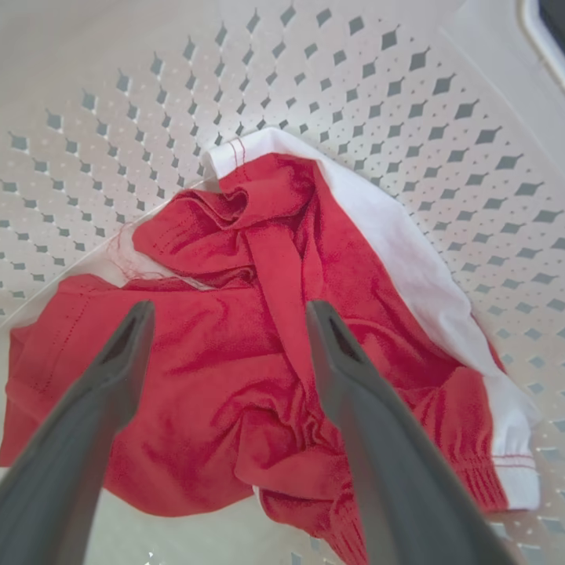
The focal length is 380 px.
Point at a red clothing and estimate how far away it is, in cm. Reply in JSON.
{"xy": [213, 376], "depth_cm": 18.7}
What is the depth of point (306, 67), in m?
0.154
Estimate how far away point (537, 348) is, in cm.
16.1
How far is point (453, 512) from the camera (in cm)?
5.6
